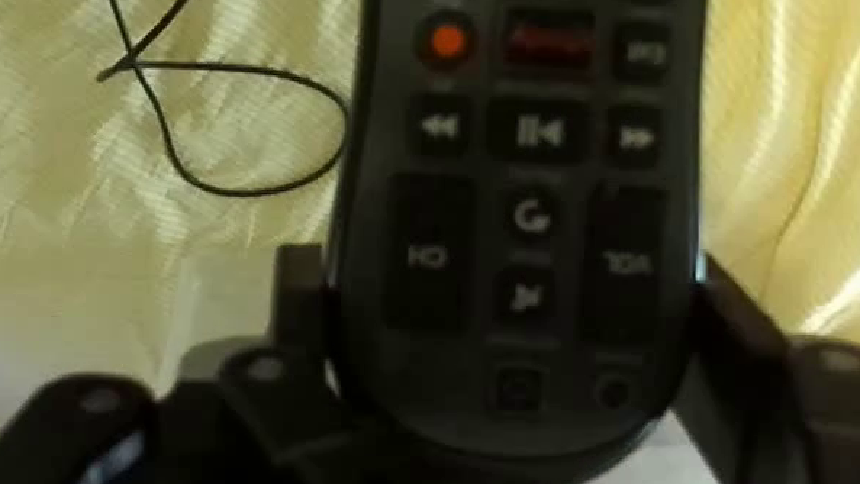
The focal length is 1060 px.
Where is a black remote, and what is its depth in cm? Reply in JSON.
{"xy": [534, 81], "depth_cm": 13.7}
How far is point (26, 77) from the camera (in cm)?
76.6
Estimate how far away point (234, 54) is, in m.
0.748
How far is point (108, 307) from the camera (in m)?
0.990
